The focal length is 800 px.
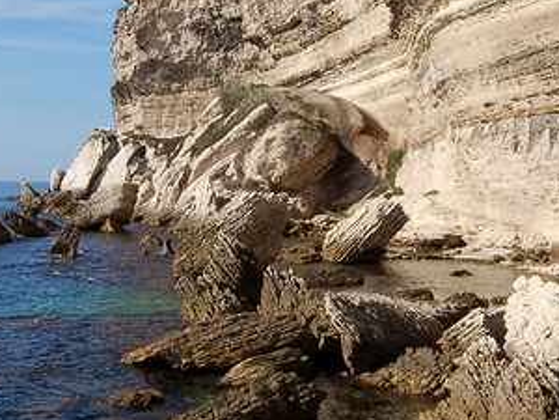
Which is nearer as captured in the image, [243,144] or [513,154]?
[513,154]

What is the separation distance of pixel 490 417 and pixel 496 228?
15.6m

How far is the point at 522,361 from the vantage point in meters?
11.3

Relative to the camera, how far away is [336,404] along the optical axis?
13.2 meters

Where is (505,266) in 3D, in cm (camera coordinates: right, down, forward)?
(657, 162, 2345)

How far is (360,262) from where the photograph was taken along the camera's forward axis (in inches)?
1062

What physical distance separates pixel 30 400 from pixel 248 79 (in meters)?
43.9

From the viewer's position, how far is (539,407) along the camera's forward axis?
404 inches

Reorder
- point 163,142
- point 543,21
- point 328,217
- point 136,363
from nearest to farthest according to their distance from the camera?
1. point 136,363
2. point 543,21
3. point 328,217
4. point 163,142

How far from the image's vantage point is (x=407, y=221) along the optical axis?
2973cm

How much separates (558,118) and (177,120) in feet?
141

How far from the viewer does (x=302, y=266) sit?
26.5m

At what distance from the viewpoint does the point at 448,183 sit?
96.6ft

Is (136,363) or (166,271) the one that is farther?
(166,271)

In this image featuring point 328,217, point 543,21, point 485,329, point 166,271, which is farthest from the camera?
point 328,217

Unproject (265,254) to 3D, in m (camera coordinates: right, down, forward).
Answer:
(-0.47, 1.47, 26.49)

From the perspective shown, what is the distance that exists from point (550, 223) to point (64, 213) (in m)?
40.9

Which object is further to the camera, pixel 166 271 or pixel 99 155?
pixel 99 155

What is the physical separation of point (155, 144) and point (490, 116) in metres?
36.0

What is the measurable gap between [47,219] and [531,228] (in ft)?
119

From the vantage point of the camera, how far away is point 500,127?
85.0ft

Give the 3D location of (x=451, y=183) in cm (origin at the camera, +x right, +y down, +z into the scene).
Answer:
(621, -95, 2906)

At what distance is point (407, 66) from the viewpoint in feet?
123
